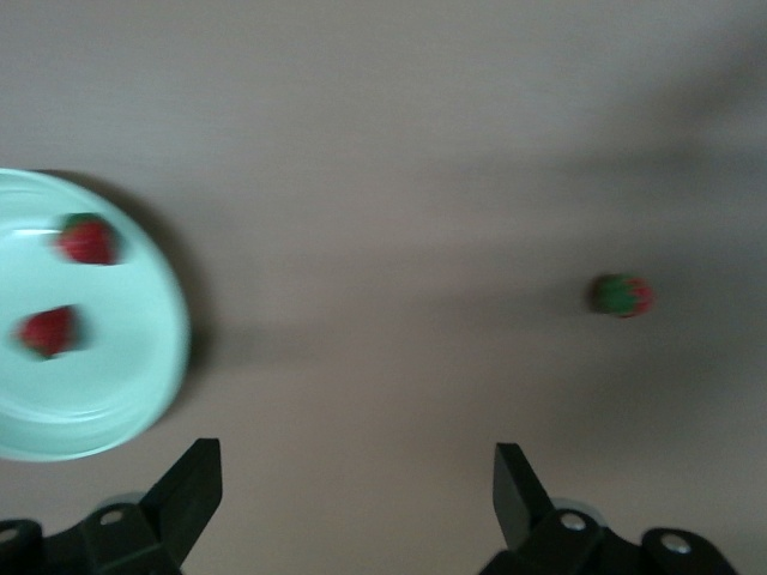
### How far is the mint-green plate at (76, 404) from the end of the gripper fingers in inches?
around 11.0 in

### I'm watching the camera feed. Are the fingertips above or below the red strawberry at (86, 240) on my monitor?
below

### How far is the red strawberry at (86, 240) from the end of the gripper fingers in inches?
around 9.1 in

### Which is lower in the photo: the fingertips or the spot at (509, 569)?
the spot at (509, 569)

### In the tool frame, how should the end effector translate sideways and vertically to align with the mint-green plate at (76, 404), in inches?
8.6 in left, then 1.4 in down

